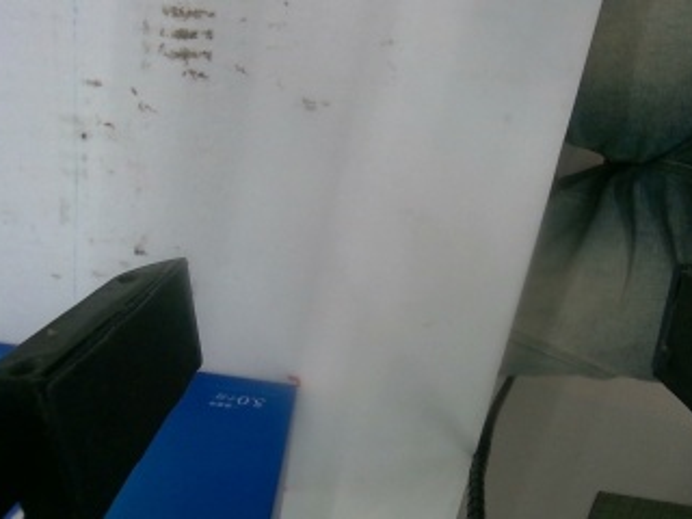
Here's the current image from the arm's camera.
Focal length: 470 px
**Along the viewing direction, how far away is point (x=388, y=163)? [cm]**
~29.5 cm

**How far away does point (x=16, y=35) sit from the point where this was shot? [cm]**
~27.6 cm

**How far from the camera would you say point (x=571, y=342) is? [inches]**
~16.9 in

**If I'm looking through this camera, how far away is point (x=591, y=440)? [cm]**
~109.2 cm

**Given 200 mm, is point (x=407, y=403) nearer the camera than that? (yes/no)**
no

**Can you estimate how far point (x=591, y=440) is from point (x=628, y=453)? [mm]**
~110 mm

